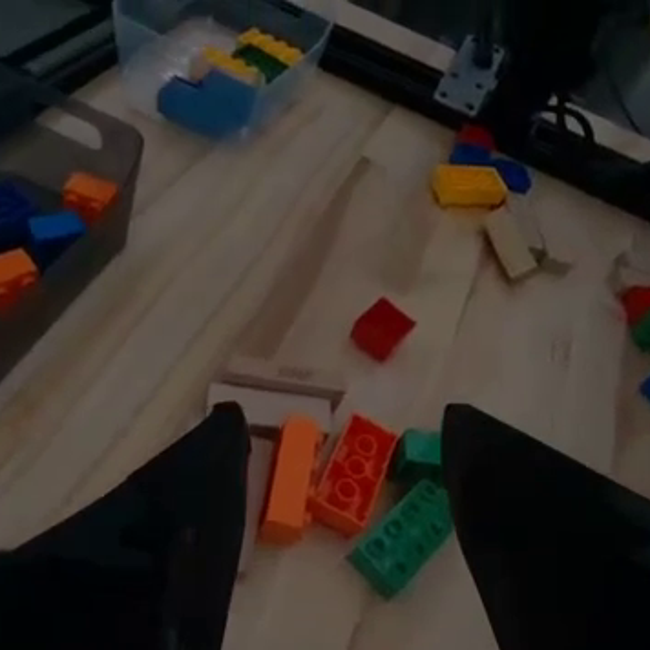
- If this photo were flipped horizontally, which side of the green brick at 397,546 would the orange brick at 283,517 appear on, left or right?
[1] left
[2] right
- [2]
- If the long green block at 417,448 is to end up where the orange brick at 283,517 is now, must it go right or left in the camera view?
[1] left
[2] right
- [1]
